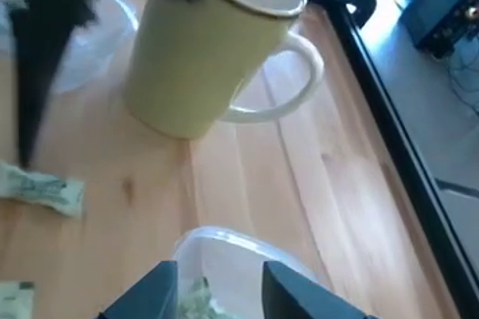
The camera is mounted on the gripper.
Query: does the cup fall within 0.39m of gripper tips
Answer yes or no.
Result: yes
